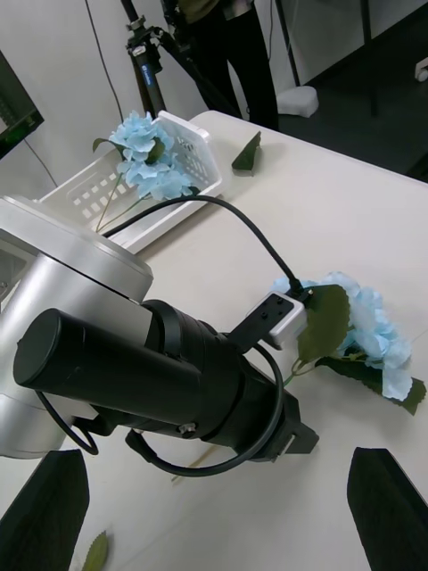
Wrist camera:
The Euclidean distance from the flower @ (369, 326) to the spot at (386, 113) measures 202 cm.
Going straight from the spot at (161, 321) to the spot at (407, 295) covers 31 cm.
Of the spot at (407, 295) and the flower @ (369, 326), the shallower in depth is the flower @ (369, 326).
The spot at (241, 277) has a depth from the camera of 53 cm.
